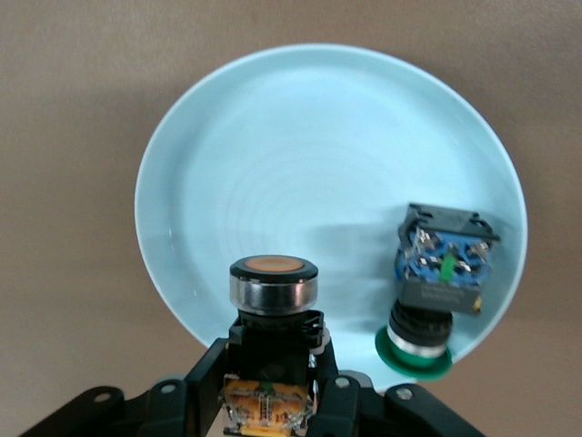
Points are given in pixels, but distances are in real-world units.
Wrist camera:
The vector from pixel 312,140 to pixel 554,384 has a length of 7.4 in.
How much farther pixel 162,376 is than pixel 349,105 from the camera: 4.1 in.
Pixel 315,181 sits 6.7 in from the camera.
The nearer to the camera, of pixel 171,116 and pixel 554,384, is pixel 171,116.
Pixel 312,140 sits 6.3 in from the camera.
